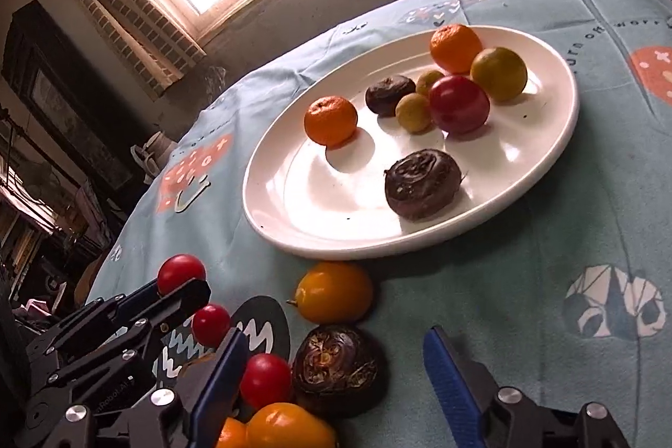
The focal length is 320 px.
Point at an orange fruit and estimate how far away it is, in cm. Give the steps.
Location: (334, 291)
Edge pixels: (294, 293), (373, 293)
Span in the image = 373 - 294 = 79 px
Physical span ≈ 3.9 cm
Depth = focal length · physical span / span in the image = 320 · 3.9 / 79 = 15.8 cm
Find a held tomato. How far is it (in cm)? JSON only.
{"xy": [180, 272], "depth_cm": 17.5}
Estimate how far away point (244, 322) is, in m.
0.21
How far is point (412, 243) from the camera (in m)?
0.13
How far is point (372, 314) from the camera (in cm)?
16.0
